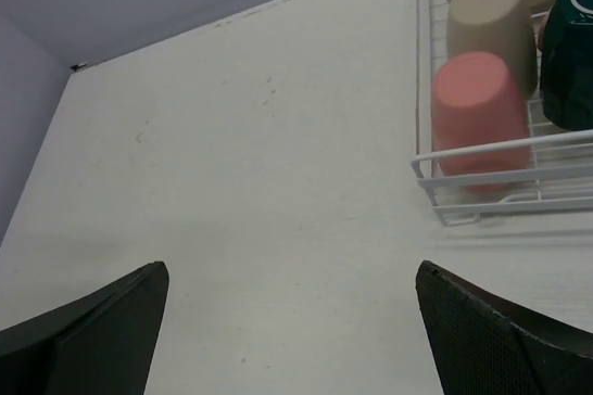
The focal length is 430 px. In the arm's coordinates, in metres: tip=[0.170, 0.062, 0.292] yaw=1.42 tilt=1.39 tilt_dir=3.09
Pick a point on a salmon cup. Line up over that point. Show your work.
Salmon cup: at (477, 111)
Going straight down, the gripper lands at: (445, 366)
Offset right in the image ≈ 0.072 m
Offset up in the image ≈ 0.150 m
Image right, in the arm's axes = (cos(yaw), sin(yaw)) = (cos(1.42), sin(1.42)) = (0.150, 0.989)
Image up, in the arm's axes = (-sin(yaw), cos(yaw)) = (-0.989, 0.150)
Move = offset right × image right + offset up × image up = 0.072 × (0.150, 0.989) + 0.150 × (-0.989, 0.150) = (-0.138, 0.094) m
Target = tip + move = (0.170, 0.062) + (-0.138, 0.094) = (0.032, 0.156) m
Length of the move = √((-0.138)² + 0.094²) = 0.167 m
Lined up before moving (within 0.02 m)? 0.167 ≥ 0.02, so no
